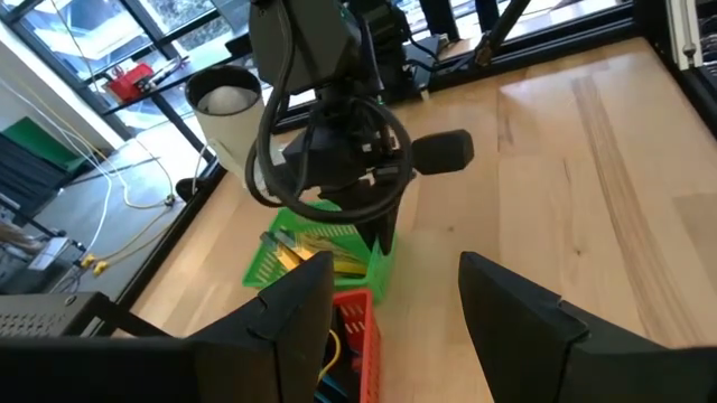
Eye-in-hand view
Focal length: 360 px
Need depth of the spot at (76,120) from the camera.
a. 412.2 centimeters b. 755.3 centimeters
a
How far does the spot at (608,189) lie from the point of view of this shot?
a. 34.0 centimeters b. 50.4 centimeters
a
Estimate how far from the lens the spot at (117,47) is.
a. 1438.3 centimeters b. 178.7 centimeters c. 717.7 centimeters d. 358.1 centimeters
d
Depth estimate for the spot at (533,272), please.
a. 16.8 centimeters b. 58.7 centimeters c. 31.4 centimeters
c
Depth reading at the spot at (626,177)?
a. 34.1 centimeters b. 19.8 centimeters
a
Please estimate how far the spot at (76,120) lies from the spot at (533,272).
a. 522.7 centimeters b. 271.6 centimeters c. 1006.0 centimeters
a
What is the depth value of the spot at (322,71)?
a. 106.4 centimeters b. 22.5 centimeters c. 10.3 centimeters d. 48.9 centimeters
b
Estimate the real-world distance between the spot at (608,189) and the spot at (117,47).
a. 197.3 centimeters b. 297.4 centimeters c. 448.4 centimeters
c
